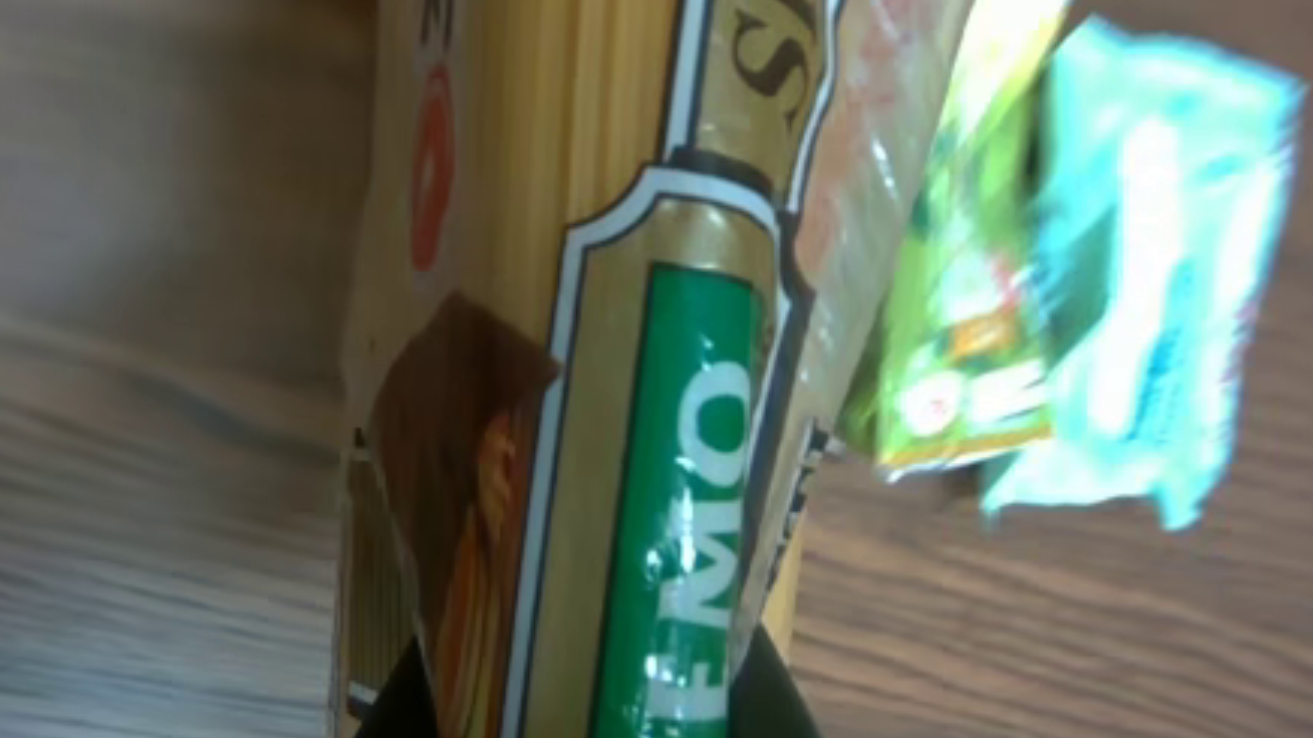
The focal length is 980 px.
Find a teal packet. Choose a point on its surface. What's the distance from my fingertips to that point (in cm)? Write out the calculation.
Where the fingertips would meet: at (552, 680), depth: about 9.5 cm
Teal packet: at (1169, 121), depth: about 24.5 cm
Forward = object depth - fingertip depth = 24.5 - 9.5 = 15.0 cm
Right of the fingertips: about 15.4 cm
Down from the fingertips: about -8.7 cm
Straight-line distance = sqrt(forward^2 + right^2 + down^2) = sqrt(15.0^2 + 15.4^2 + (-8.7)^2) = 23.2 cm
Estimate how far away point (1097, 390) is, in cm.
25.0
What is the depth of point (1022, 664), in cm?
29.6
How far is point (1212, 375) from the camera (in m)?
0.258
